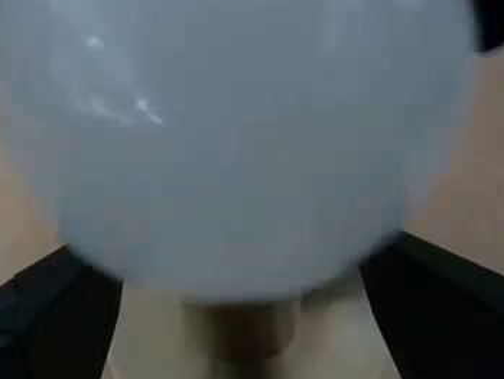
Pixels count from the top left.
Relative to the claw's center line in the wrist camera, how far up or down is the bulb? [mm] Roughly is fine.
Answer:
50 up
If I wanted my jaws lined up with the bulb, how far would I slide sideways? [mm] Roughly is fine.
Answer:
6 to the left
